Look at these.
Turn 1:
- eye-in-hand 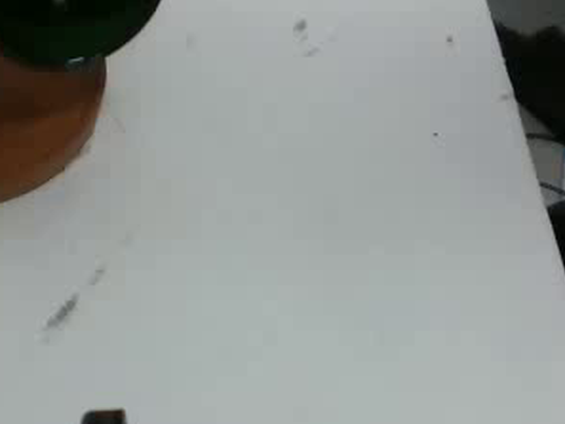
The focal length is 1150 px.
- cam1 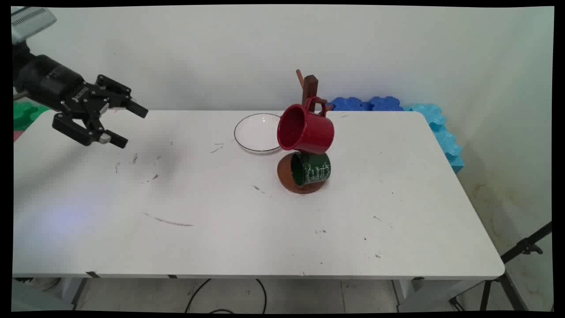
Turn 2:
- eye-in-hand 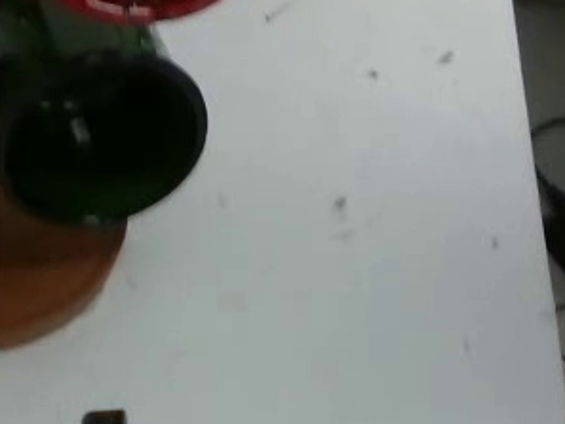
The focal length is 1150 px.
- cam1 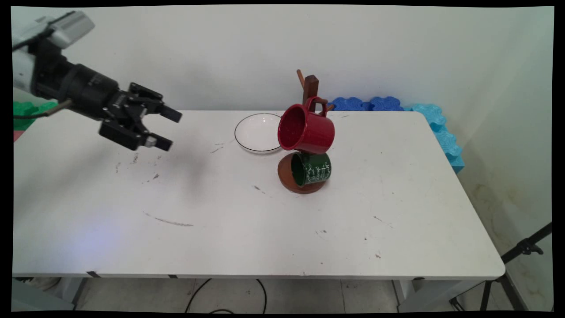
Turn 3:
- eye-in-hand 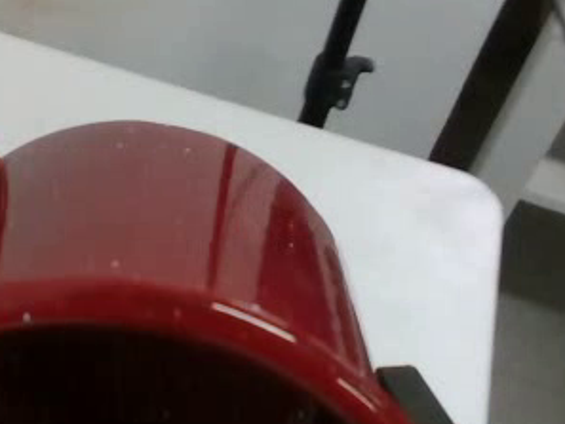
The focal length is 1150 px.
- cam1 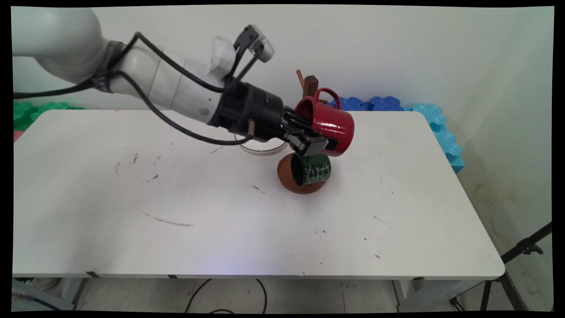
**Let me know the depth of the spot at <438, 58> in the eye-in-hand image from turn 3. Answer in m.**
Depth: 1.129 m.

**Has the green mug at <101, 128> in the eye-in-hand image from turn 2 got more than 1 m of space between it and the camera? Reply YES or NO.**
NO

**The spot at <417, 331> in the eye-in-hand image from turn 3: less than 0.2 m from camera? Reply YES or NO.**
NO

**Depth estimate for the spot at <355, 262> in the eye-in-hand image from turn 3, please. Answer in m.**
0.625 m from the camera.

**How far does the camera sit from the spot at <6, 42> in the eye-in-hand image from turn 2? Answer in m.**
Roughly 0.443 m.

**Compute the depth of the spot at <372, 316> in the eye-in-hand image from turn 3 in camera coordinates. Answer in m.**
About 0.602 m.

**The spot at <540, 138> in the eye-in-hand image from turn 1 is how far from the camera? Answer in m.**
Somewhere near 1.327 m.

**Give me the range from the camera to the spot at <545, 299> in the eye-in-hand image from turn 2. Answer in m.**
About 0.582 m from the camera.

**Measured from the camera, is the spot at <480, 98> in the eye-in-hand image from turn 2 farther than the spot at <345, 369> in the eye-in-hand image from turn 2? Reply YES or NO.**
YES

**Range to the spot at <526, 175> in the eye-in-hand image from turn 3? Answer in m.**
Roughly 1.192 m.

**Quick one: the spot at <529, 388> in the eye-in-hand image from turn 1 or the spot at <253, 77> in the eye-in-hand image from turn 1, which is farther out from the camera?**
The more distant is the spot at <253, 77> in the eye-in-hand image from turn 1.

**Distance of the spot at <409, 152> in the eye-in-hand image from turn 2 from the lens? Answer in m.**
Roughly 0.627 m from the viewpoint.

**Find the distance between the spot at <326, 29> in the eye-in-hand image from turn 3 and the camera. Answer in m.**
Roughly 1.073 m.

